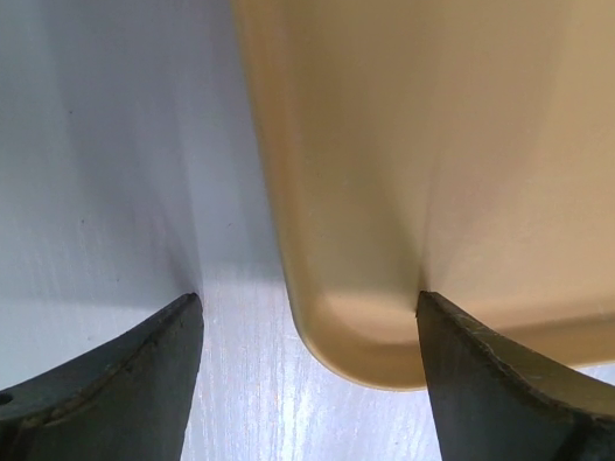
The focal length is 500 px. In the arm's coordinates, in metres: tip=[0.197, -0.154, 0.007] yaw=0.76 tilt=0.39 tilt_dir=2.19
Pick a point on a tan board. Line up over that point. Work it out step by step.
Tan board: at (529, 118)
Spot straight below the gripper: (308, 301)
Gap right in the image ≈ 0.057 m
Gap up in the image ≈ 0.054 m
Image right, in the arm's axes = (cos(yaw), sin(yaw)) = (cos(0.76), sin(0.76)) = (0.725, 0.689)
Image up, in the arm's axes = (-sin(yaw), cos(yaw)) = (-0.689, 0.725)
Move = gap right × image right + gap up × image up = 0.057 × (0.725, 0.689) + 0.054 × (-0.689, 0.725) = (0.004, 0.078) m
Goal = tip + move = (0.197, -0.154) + (0.004, 0.078) = (0.201, -0.076) m
Distance to move = √(0.004² + 0.078²) = 0.078 m
Already lined up (within 0.02 m)? 0.078 ≥ 0.02, so no
